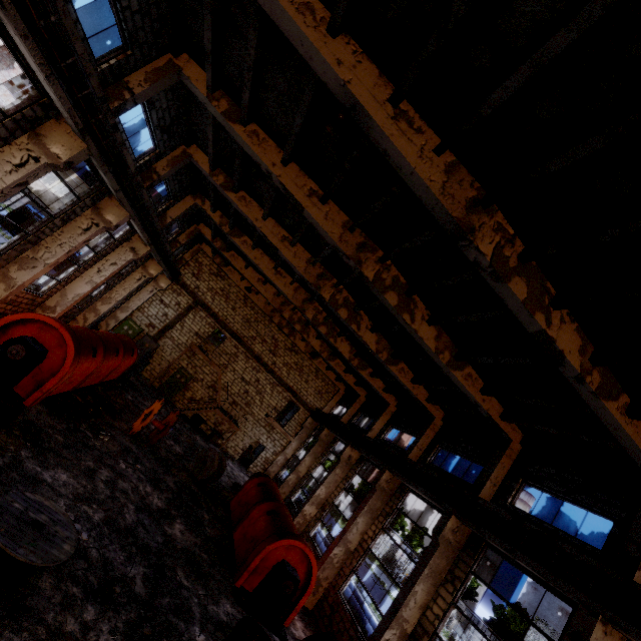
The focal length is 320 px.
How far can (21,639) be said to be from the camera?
477 cm

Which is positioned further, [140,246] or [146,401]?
[146,401]

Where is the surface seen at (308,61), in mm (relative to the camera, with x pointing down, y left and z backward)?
(-5125, 228, -6344)

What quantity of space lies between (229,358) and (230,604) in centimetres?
1859

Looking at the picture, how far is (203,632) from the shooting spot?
7820 mm

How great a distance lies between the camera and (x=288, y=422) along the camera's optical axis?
1093 inches

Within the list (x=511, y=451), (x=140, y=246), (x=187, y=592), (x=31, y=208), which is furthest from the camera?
(x=31, y=208)

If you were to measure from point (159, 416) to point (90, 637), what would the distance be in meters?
15.0

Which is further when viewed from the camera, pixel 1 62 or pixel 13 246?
pixel 1 62

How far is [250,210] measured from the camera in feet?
47.6

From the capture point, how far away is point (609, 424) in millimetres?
7895

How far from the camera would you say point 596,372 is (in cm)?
753

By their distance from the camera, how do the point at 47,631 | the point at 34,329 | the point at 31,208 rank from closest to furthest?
the point at 47,631 → the point at 34,329 → the point at 31,208

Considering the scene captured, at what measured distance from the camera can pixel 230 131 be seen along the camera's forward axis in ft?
33.6

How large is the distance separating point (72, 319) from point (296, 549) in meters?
18.4

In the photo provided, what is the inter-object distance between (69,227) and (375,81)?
40.2 feet

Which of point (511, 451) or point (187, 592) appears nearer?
point (187, 592)

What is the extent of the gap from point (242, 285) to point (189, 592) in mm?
21461

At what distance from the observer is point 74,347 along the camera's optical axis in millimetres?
10023

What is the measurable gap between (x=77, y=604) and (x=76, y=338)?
7.27 meters

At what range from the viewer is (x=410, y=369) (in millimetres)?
16172

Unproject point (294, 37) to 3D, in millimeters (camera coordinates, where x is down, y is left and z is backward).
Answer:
(-5449, 492, -6172)

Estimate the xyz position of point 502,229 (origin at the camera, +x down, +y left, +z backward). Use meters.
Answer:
(-1.99, -3.99, -7.03)
